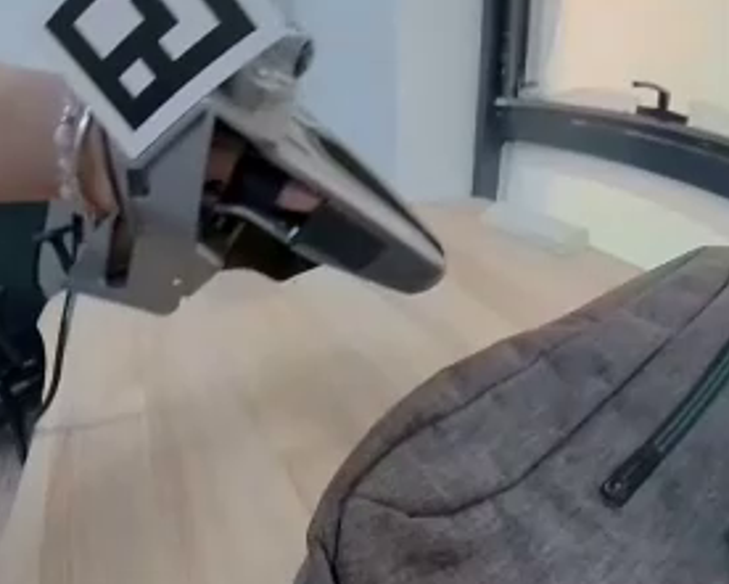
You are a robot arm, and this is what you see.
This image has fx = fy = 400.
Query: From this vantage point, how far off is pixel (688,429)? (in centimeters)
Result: I'd estimate 15.7 cm.
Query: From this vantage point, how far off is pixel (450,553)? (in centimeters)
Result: I'd estimate 12.3 cm.
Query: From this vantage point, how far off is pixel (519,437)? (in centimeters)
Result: I'd estimate 17.2 cm.
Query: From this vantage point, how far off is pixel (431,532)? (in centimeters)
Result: I'd estimate 12.9 cm.
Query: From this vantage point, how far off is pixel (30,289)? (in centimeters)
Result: I'd estimate 125.8 cm.
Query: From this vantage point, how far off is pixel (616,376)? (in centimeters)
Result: I'd estimate 19.2 cm.
